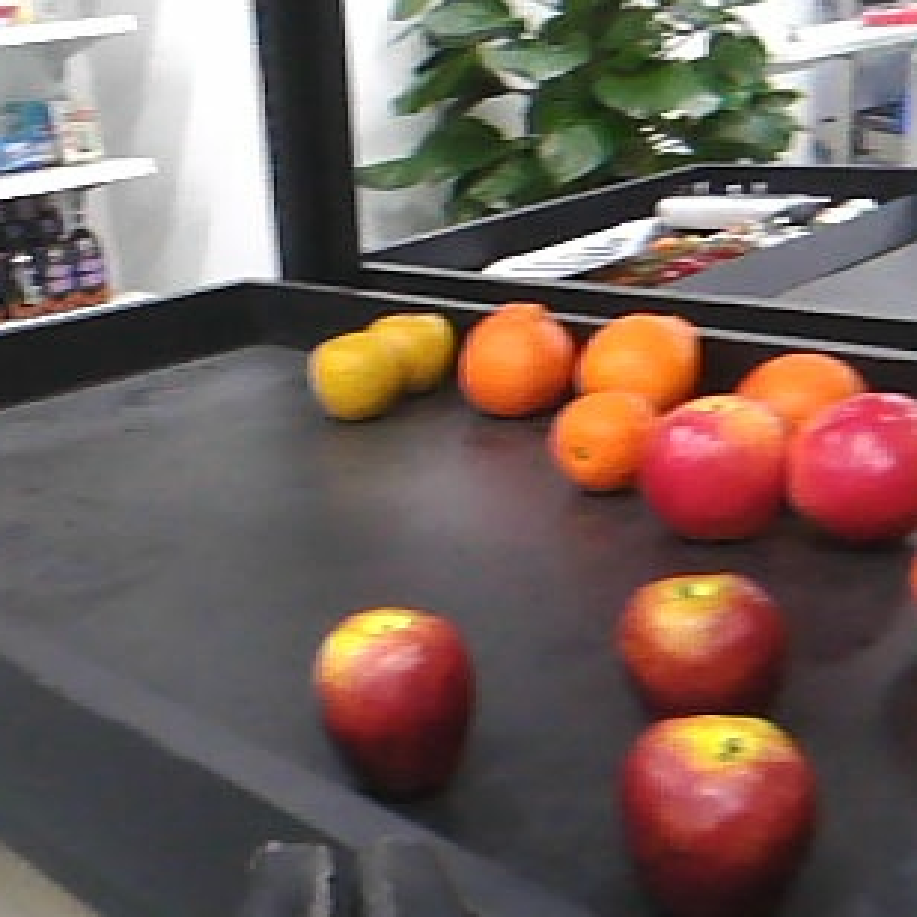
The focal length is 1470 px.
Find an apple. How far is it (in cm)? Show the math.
Location: (719, 787)
Edges: (626, 826), (814, 826)
Span in the image = 814 - 626 = 188 px
Physical span ≈ 6.8 cm
Distance from the camera = focal length * physical span / span in the image = 1470 * 6.8 / 188 = 53.2 cm
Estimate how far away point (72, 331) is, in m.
1.530
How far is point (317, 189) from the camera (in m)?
1.625
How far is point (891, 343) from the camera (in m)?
1.212
